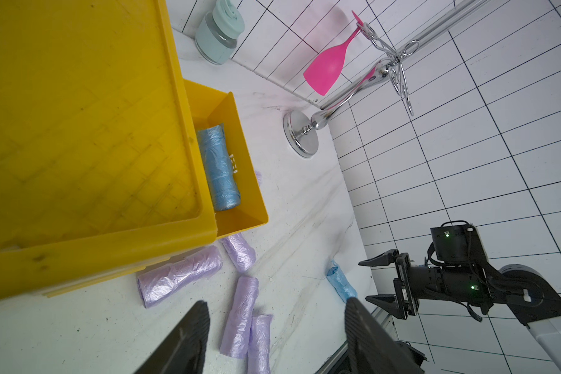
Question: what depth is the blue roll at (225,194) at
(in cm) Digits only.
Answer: 27.9

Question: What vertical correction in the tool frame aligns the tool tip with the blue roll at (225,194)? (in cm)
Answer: down: 4.5

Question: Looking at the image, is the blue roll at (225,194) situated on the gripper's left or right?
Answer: left

